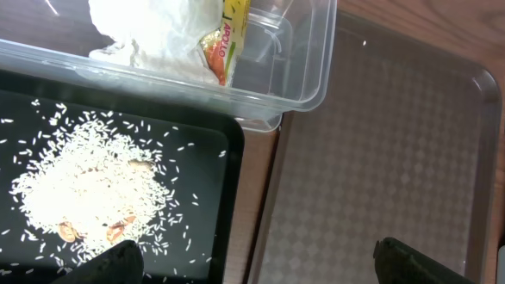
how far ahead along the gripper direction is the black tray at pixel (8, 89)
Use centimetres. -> 19.3 cm
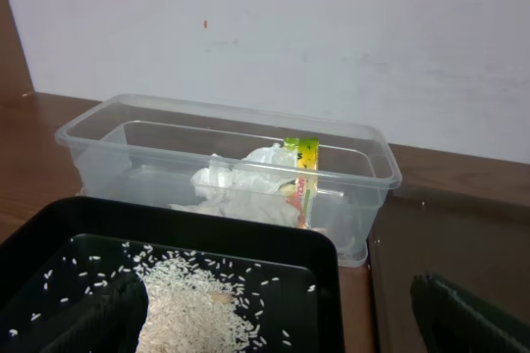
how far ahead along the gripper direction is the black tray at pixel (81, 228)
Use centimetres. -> 19.3 cm
